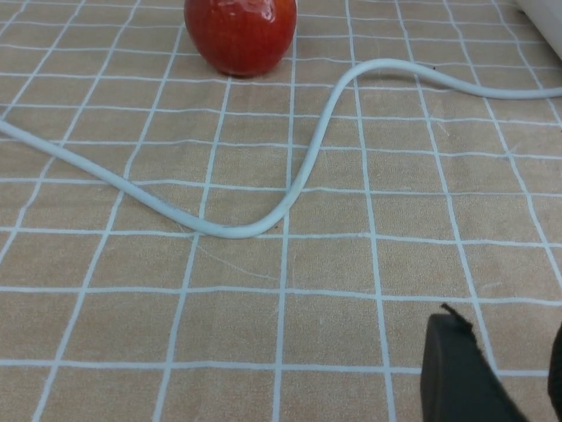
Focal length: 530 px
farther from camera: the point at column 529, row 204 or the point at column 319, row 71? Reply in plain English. The point at column 319, row 71, by depth.
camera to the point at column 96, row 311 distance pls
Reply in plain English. Around 24.6 centimeters.
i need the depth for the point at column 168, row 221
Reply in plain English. Its depth is about 28.8 centimeters.
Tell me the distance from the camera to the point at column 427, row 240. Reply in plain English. Roughly 28.5 centimeters.
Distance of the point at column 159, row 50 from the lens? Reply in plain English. About 42.9 centimeters.
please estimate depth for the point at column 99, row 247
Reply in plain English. The camera is 27.4 centimeters from the point at column 99, row 247.
